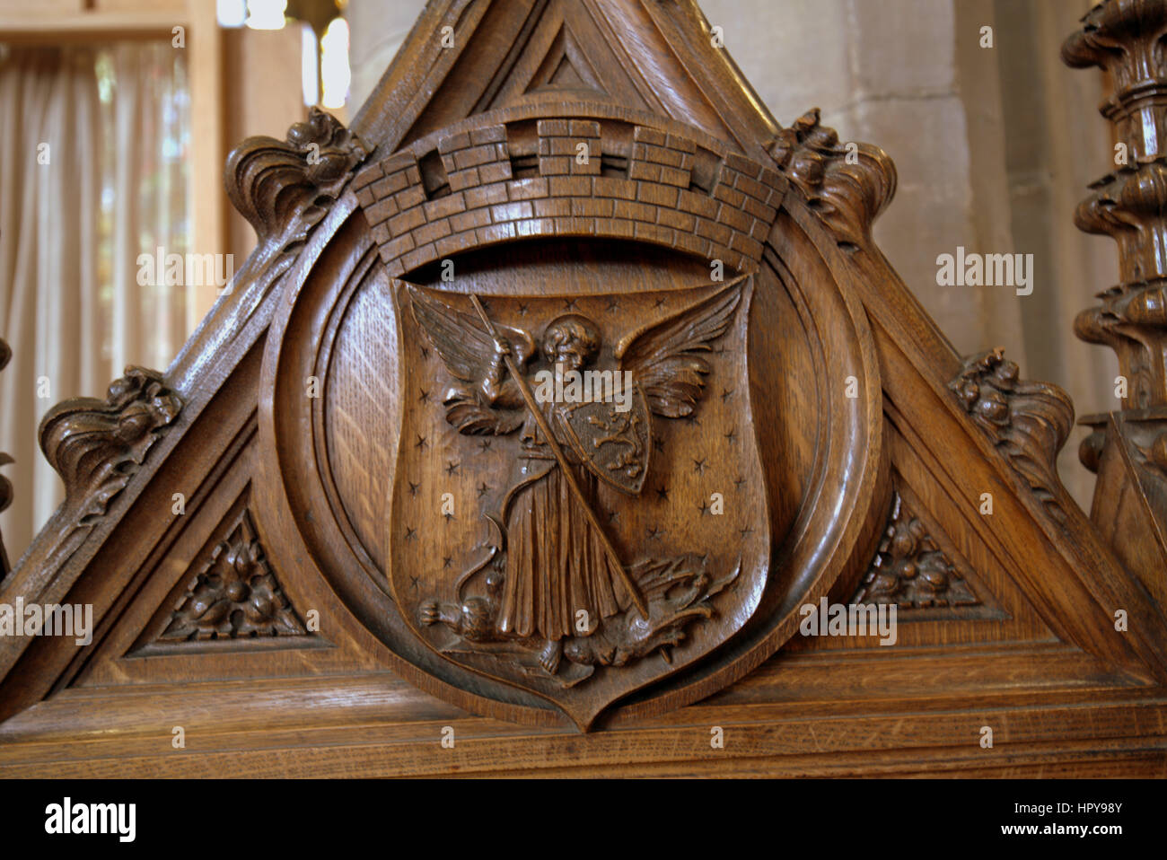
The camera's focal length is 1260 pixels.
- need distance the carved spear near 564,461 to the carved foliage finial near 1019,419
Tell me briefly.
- Approximately 31.7 cm.
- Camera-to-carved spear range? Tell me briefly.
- About 83.3 cm from the camera.
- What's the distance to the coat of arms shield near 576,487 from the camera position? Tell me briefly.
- 83.5 cm or so.
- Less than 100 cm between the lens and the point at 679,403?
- Yes
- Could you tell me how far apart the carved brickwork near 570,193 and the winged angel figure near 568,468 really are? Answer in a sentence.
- It comes to 18.5 cm.
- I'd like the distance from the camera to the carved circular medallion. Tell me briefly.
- Close to 83.8 cm.
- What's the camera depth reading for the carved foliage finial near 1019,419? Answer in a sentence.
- That's 87.2 cm.
